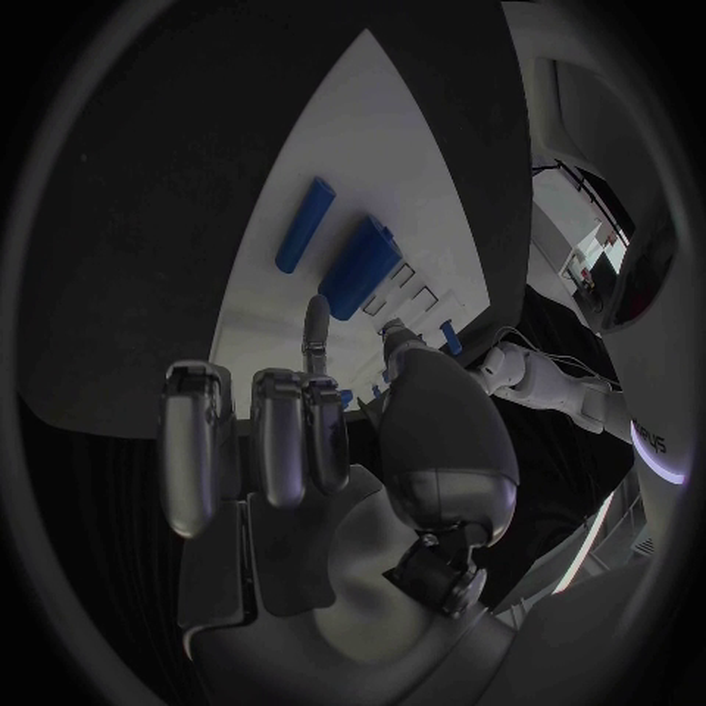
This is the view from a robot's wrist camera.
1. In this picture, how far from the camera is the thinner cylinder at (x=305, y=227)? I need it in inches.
Roughly 4.0 inches.
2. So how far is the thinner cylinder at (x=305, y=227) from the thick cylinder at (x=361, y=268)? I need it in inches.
Roughly 1.6 inches.
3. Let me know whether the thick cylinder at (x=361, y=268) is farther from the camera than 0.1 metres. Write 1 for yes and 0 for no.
1
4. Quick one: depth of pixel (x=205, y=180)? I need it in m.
Roughly 0.074 metres.
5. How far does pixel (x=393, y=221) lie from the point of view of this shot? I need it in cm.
Roughly 13.5 centimetres.
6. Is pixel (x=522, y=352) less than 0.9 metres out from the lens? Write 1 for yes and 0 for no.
1
